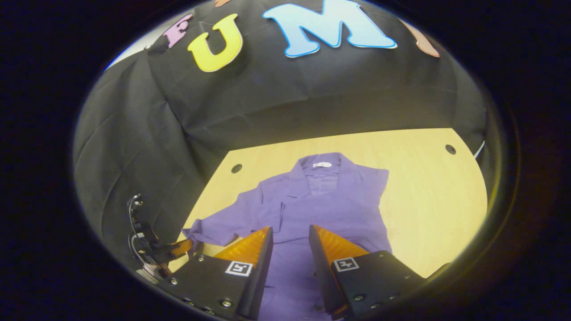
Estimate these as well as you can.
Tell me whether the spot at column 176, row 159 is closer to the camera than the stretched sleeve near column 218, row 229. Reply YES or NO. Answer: NO
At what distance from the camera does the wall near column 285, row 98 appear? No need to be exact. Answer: 449 millimeters
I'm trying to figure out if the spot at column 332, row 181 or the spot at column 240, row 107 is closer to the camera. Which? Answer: the spot at column 332, row 181
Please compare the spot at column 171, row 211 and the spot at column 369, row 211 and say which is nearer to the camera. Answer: the spot at column 369, row 211
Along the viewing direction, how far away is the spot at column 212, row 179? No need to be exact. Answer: 640 millimeters
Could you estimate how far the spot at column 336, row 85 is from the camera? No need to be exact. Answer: 347 millimeters
